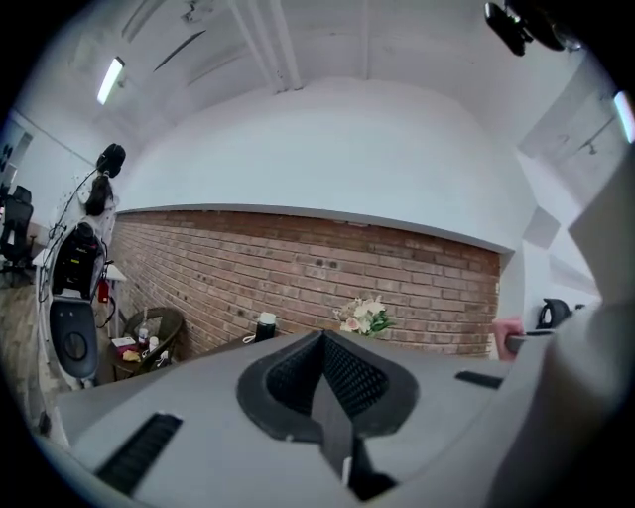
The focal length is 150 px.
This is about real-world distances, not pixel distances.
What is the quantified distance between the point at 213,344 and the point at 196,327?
17.6 cm

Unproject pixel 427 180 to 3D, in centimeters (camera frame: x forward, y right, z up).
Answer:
(62.2, 54.8, 38.0)

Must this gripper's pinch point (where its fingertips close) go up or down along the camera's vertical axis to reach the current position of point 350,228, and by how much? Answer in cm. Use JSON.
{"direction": "up", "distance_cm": 18.8}

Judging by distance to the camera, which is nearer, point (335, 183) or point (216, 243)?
point (335, 183)

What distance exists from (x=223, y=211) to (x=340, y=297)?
37.18 inches

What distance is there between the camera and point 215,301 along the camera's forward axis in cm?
78.5

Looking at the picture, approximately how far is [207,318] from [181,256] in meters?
0.549

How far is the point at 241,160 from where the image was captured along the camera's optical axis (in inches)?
32.72

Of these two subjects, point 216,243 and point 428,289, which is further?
point 216,243

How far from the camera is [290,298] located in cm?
73.3

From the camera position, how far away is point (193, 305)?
0.800 meters

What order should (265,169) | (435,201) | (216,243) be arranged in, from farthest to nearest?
(216,243)
(265,169)
(435,201)

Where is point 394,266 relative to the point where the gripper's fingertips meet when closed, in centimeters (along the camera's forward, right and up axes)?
(58.7, 36.2, -0.7)

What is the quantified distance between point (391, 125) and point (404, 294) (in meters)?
1.022

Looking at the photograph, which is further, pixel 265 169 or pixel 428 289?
pixel 265 169

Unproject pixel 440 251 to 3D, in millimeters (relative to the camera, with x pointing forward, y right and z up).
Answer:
(675, 643, 15)

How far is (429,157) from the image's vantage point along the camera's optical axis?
64.5 cm

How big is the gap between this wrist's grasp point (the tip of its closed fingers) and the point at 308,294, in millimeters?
636

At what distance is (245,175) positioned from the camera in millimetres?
791

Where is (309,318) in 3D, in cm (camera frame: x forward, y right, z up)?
(69.8, -5.2, -31.8)

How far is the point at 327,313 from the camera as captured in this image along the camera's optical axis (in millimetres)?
693

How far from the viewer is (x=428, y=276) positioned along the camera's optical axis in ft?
2.169

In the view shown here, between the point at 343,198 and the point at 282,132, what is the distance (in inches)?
27.54

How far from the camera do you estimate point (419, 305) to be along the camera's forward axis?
2.094 feet

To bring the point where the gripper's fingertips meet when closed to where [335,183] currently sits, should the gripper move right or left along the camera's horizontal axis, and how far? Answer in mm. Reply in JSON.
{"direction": "right", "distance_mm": 70}

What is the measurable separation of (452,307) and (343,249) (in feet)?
2.175

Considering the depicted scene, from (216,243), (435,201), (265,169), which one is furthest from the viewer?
(216,243)
